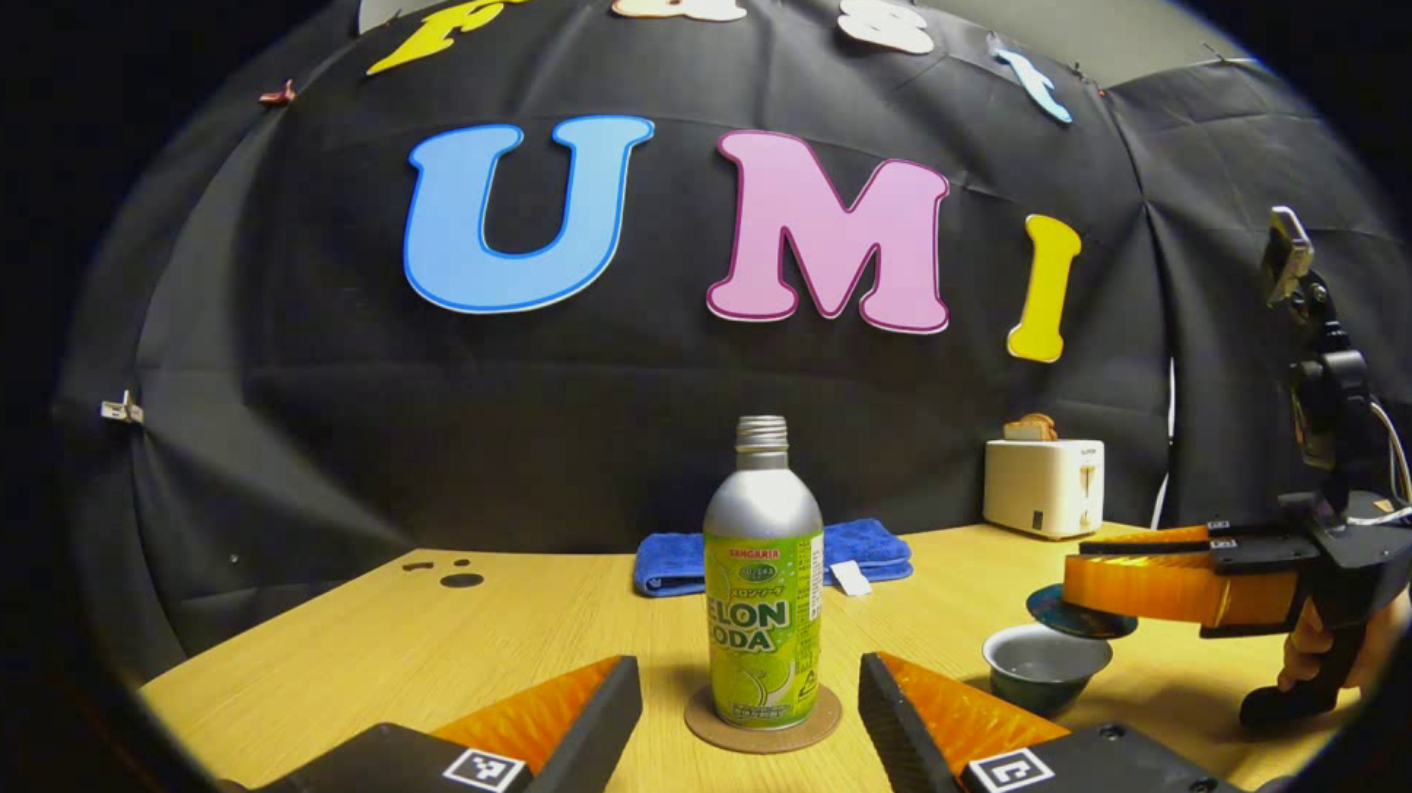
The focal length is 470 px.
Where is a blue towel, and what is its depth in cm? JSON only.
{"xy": [859, 543], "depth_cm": 57.5}
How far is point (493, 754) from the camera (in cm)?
7.3
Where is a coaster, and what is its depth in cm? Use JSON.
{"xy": [716, 732], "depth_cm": 23.1}
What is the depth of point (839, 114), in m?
0.53
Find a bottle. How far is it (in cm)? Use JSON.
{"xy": [762, 528], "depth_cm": 21.7}
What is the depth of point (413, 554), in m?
0.53
